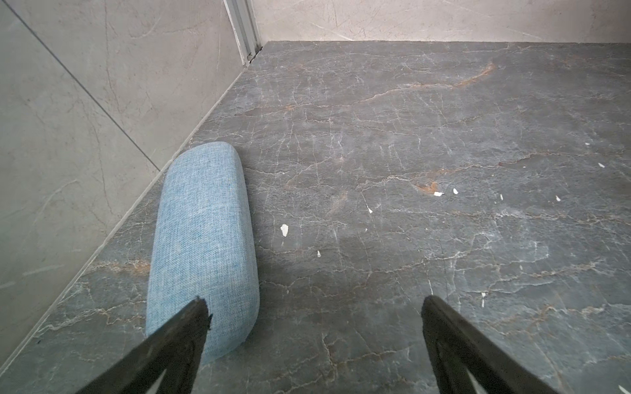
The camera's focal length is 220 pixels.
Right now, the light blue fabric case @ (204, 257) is 7.9 centimeters from the gripper tips.
